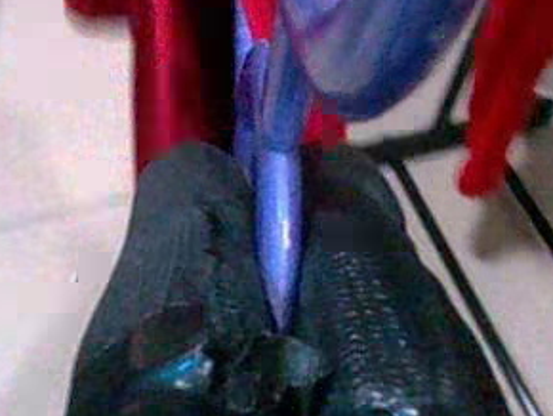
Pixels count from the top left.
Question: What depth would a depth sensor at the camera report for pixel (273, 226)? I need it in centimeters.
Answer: approx. 7.4 centimeters

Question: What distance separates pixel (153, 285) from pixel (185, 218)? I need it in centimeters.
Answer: approx. 0.9 centimeters

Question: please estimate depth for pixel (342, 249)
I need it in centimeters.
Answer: approx. 7.1 centimeters

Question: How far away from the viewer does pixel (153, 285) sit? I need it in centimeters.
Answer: approx. 6.5 centimeters

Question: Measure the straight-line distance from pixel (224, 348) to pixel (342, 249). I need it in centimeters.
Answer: approx. 1.6 centimeters

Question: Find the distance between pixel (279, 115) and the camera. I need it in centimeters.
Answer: approx. 7.5 centimeters

